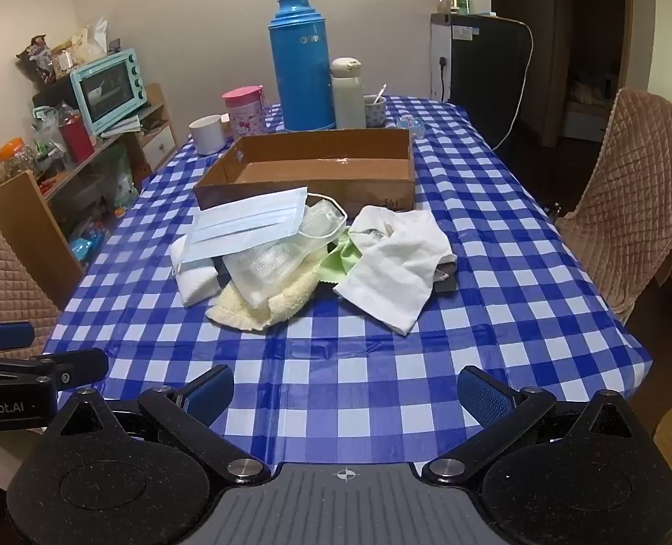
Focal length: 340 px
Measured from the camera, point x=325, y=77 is 676 millimeters away.
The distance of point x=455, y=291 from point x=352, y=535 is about 367 millimeters.
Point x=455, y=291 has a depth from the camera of 379 millimeters.
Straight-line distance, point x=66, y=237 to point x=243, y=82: 965 millimeters.
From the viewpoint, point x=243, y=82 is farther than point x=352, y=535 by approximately 1270 millimeters.
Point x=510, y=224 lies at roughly 461 millimeters from the camera.
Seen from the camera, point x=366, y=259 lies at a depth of 382 millimeters.
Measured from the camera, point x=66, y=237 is 983 millimeters away.
